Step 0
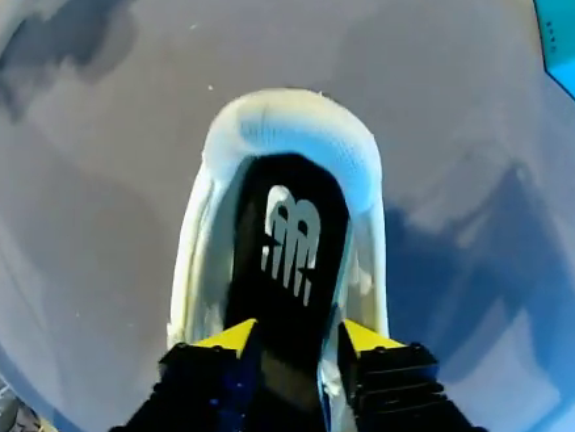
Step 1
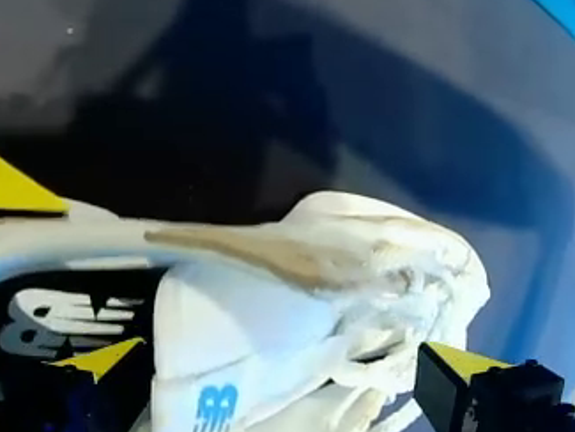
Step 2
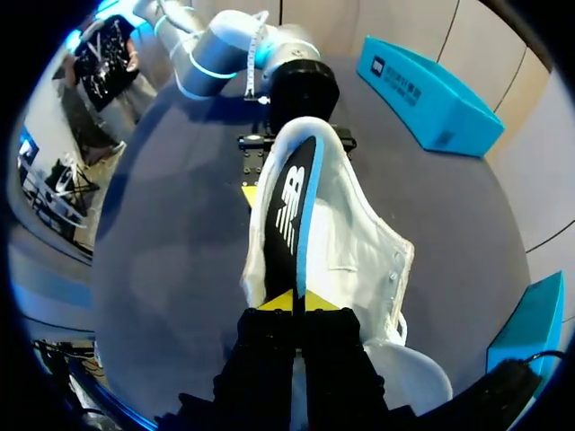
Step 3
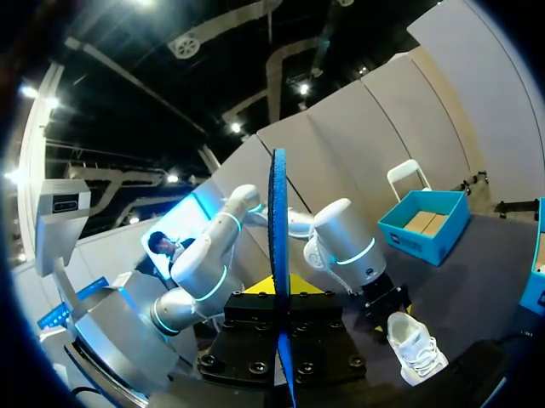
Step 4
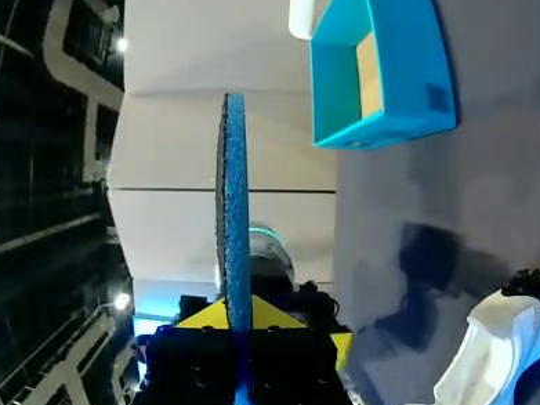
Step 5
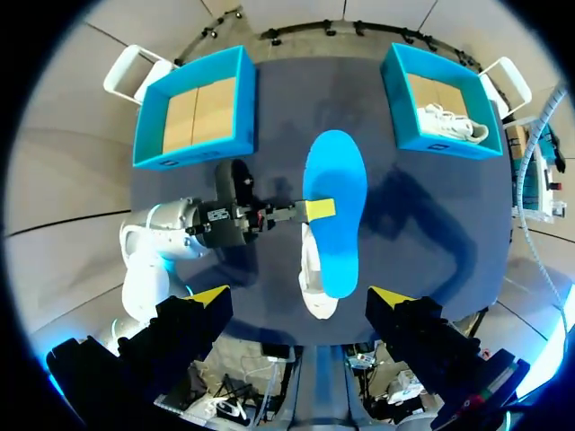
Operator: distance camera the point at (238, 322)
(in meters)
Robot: Approx. 0.577 m.
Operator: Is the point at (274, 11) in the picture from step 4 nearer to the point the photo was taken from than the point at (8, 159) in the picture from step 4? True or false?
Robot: True.
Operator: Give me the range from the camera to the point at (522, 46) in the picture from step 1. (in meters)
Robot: Approx. 0.300 m.
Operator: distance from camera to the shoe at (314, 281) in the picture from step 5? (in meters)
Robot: Approx. 0.439 m.
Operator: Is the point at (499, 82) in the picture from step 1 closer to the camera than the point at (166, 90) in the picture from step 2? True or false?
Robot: True.
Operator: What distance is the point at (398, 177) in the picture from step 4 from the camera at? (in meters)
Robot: Approx. 0.569 m.
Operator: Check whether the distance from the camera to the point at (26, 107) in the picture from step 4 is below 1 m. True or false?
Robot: False.
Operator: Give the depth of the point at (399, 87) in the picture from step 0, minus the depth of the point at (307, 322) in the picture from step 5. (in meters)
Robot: -0.385 m.
